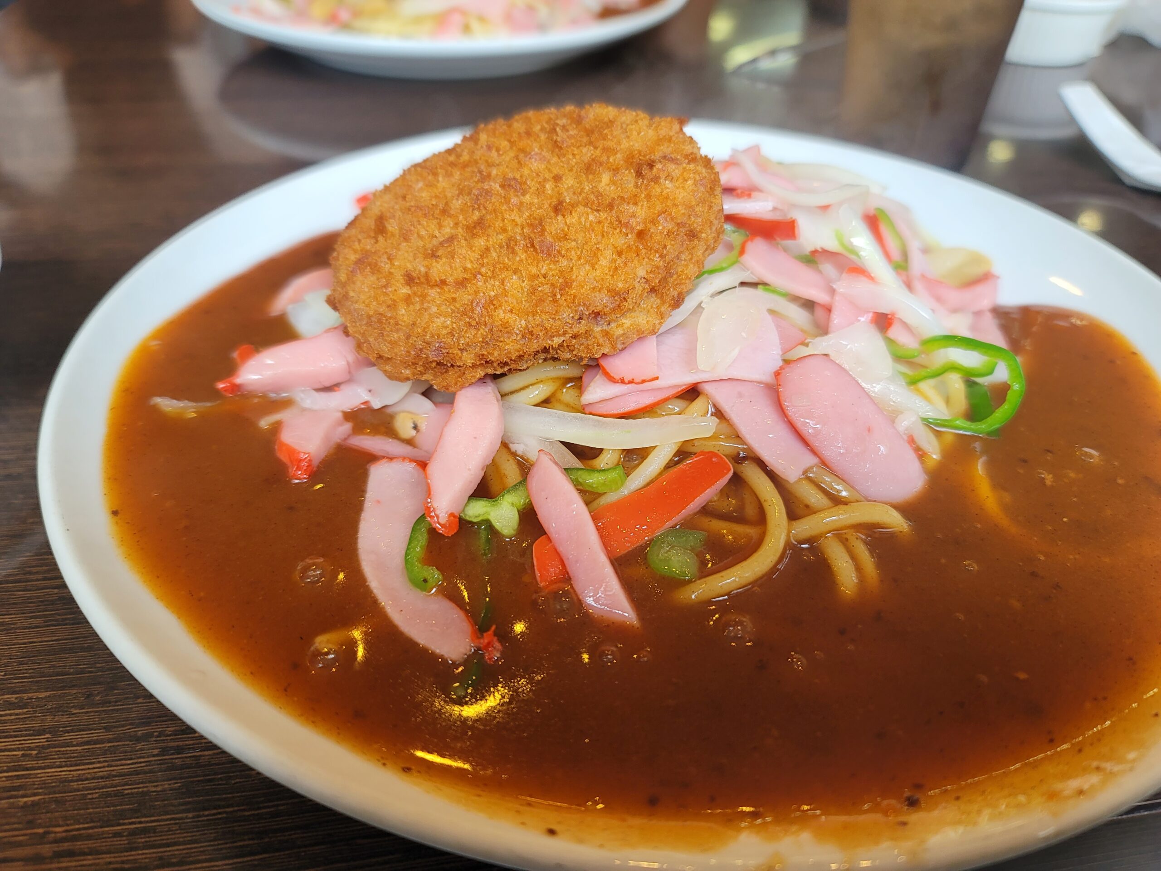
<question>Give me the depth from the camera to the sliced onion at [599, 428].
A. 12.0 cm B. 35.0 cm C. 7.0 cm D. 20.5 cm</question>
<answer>D</answer>
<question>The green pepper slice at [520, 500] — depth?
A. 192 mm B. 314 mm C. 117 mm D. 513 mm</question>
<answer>A</answer>
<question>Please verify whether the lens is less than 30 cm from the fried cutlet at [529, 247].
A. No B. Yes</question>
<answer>B</answer>
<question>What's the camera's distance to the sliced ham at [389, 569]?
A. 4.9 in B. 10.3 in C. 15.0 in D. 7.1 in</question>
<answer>D</answer>
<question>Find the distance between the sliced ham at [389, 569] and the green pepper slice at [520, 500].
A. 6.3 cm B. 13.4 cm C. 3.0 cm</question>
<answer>C</answer>
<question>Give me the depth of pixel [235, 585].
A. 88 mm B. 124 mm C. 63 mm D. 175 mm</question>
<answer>D</answer>
